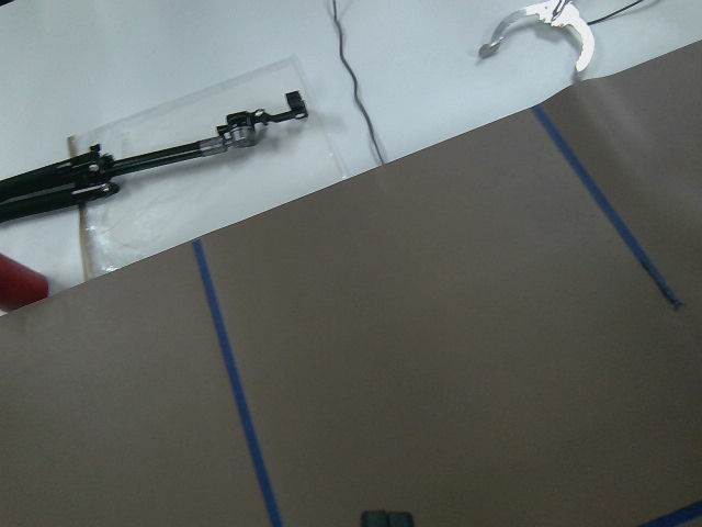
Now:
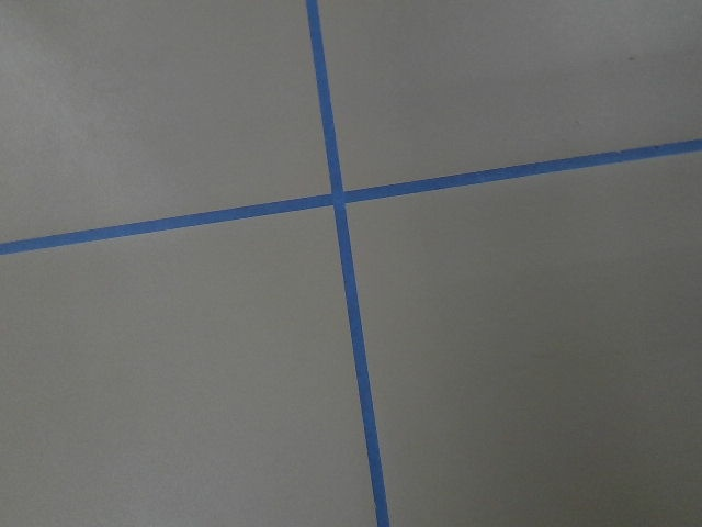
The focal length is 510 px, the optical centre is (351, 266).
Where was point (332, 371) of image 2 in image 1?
out of view
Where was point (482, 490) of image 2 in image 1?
out of view
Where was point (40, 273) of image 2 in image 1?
out of view
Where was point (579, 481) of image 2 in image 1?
out of view
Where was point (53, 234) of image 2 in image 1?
out of view
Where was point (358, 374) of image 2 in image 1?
out of view
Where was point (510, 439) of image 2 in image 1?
out of view
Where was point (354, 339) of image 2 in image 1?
out of view
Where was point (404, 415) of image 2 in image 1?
out of view
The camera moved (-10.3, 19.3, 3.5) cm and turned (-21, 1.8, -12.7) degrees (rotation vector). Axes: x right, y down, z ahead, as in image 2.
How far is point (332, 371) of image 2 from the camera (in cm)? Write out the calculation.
Same point in image 1: out of view, so can't triangulate
Depth ≈ 42.4 cm
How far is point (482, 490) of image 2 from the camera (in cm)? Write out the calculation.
Same point in image 1: out of view, so can't triangulate
Depth ≈ 41.3 cm
